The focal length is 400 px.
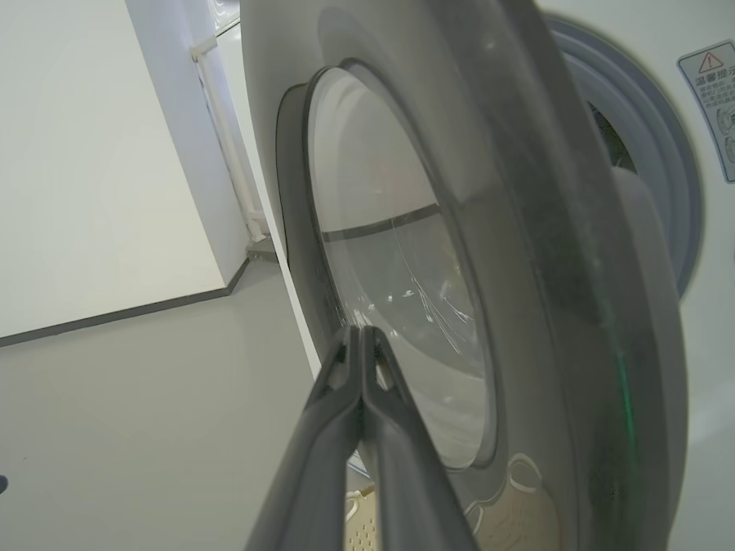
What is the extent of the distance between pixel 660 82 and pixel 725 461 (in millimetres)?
270

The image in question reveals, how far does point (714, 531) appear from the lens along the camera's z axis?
0.318 metres

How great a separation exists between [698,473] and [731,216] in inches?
7.86

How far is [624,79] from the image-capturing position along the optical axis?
0.811 ft

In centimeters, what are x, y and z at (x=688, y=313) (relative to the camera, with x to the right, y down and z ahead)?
(22.4, 2.6, 28.5)

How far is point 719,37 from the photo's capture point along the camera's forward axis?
213 millimetres

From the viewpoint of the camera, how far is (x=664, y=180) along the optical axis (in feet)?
0.846

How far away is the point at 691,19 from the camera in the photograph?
217 mm

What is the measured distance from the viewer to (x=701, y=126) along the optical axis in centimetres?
23.6

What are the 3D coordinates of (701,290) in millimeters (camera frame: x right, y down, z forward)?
(225, 10, 273)

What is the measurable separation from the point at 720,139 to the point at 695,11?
7.3 cm

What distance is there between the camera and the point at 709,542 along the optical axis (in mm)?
325

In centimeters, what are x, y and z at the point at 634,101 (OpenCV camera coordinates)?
(16.6, -10.8, 25.0)

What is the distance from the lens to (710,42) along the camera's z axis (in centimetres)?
21.7

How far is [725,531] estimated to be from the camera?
1.025 feet
